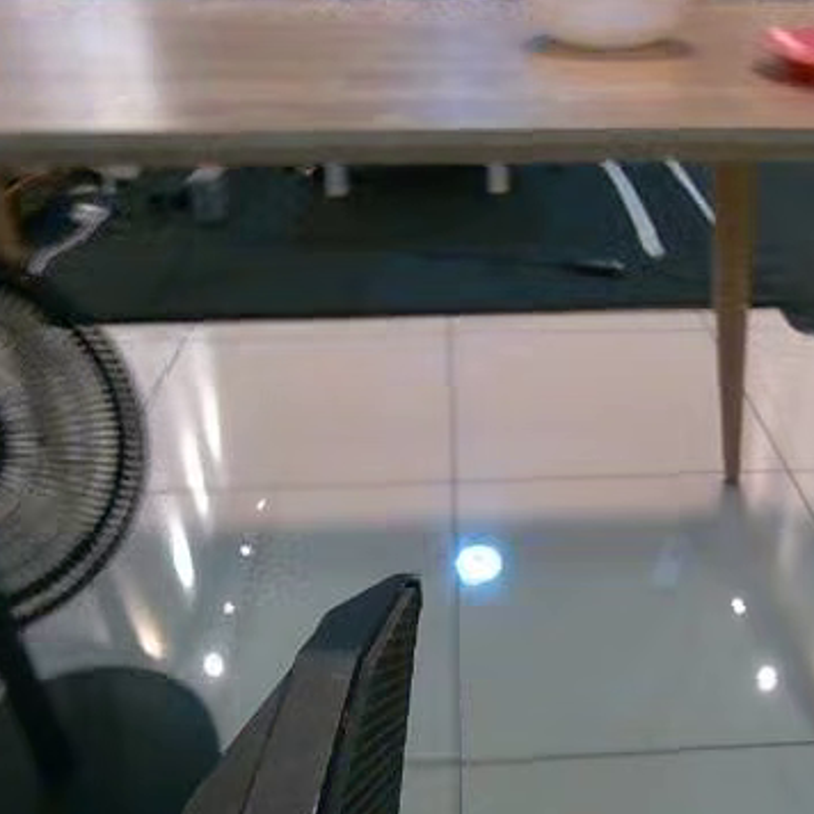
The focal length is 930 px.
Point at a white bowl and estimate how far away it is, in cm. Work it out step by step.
Pixel: (604, 8)
Edge pixels: (529, 9), (687, 9)
Apparent span = 687 - 529 = 158 px
Actual span ≈ 13.0 cm
Depth = focal length × actual span / apparent span = 930 × 13.0 / 158 = 76.5 cm
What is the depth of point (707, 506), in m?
1.36
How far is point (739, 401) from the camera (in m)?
1.33
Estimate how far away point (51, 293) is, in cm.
71.3
